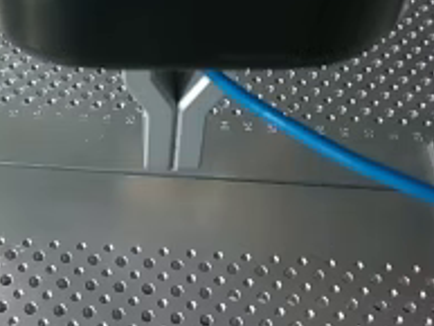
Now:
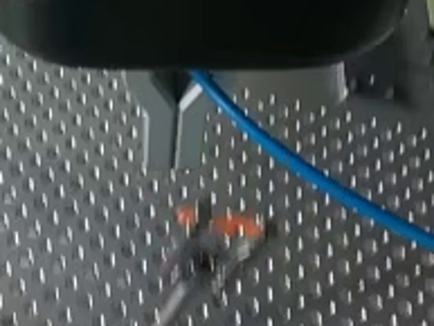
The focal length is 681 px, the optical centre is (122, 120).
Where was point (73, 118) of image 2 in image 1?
out of view
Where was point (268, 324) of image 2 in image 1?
out of view
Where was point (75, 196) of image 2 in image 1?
out of view
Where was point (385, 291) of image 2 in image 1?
out of view
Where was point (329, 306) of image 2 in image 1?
out of view
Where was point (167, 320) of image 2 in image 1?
out of view
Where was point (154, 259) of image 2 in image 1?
out of view
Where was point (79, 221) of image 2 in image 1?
out of view
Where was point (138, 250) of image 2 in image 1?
out of view
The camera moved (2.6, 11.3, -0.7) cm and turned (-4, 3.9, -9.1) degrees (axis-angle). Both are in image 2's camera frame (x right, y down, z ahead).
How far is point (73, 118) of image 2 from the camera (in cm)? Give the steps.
In image 1: out of view, so can't triangulate
Depth ≈ 47.5 cm
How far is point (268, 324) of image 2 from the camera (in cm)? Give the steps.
In image 1: out of view, so can't triangulate
Depth ≈ 41.1 cm
